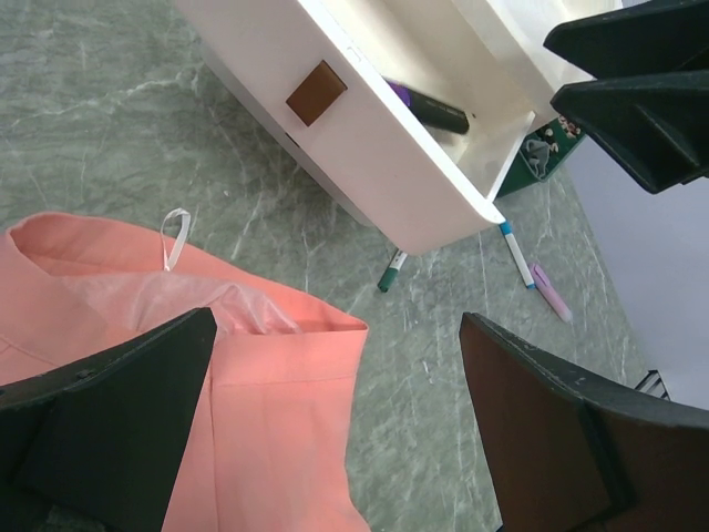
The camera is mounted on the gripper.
- Measure the width of the drawer handle from the image.
[1] 10 mm
[2] 20 mm
[3] 86 mm
[4] 42 mm
- 2
- Distance from the drawer handle near x=318, y=91 to the pink highlighter near x=540, y=277?
[1] 126 mm
[2] 60 mm
[3] 558 mm
[4] 265 mm
- 3
- What's the camera depth reading for the pink highlighter?
[1] 690 mm
[2] 7197 mm
[3] 3295 mm
[4] 1508 mm
- 1
